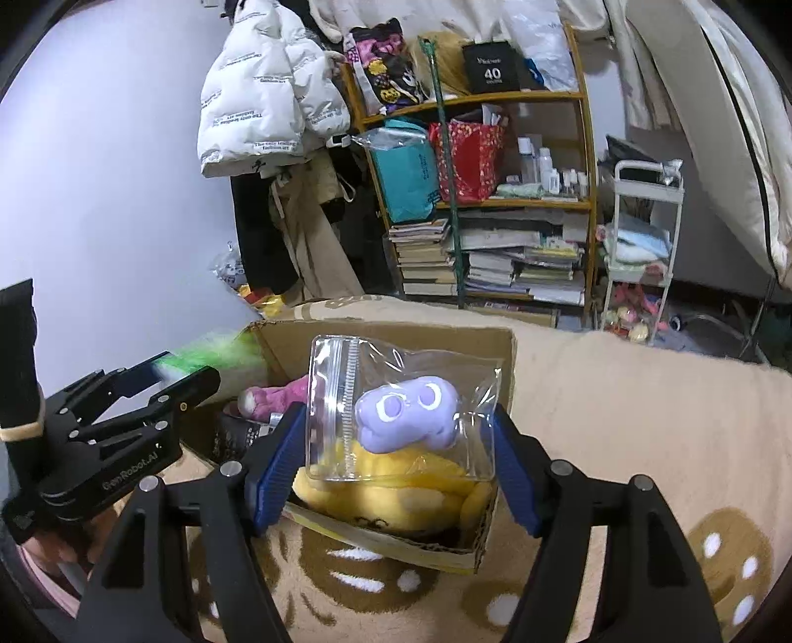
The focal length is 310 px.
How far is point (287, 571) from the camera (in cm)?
18.3
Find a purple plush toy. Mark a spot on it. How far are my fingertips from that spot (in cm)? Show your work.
Where the fingertips would meet: at (397, 412), depth ~ 12.9 cm
Purple plush toy: at (405, 421), depth ~ 11.0 cm
Forward = object depth - fingertip depth = 11.0 - 12.9 = -1.9 cm
Right of the fingertips ~ 0.3 cm
Down from the fingertips ~ -0.2 cm
Straight-line distance = sqrt(forward**2 + right**2 + down**2) = sqrt((-1.9)**2 + 0.3**2 + (-0.2)**2) = 1.9 cm
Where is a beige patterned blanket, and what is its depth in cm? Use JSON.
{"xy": [643, 421], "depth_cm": 21.1}
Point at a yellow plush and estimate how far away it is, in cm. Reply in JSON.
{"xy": [396, 500], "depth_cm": 12.5}
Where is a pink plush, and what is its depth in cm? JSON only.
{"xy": [277, 396], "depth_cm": 22.4}
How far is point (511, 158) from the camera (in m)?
0.83
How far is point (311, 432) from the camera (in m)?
0.12
